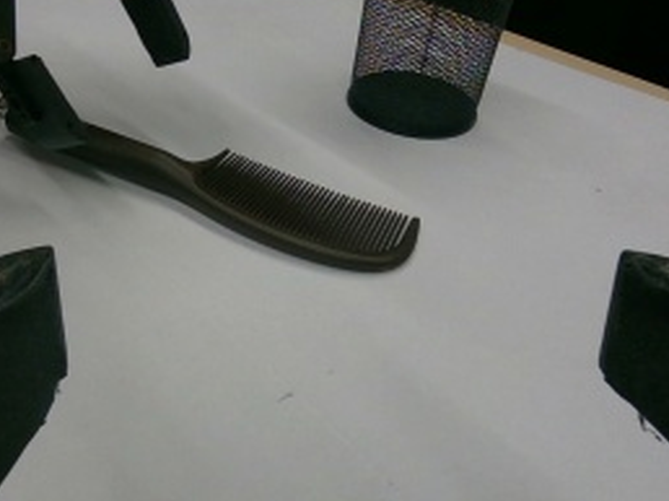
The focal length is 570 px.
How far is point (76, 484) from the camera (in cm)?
16.0
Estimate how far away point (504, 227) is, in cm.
27.1
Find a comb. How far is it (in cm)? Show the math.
Location: (309, 221)
Opposite edges: (83, 138), (407, 256)
Span in the image = sqrt((407 - 83)**2 + (256 - 138)**2) = 345 px
Actual span ~ 16.2 cm
Depth = focal length * actual span / span in the image = 570 * 16.2 / 345 = 26.8 cm
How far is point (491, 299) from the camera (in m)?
0.23
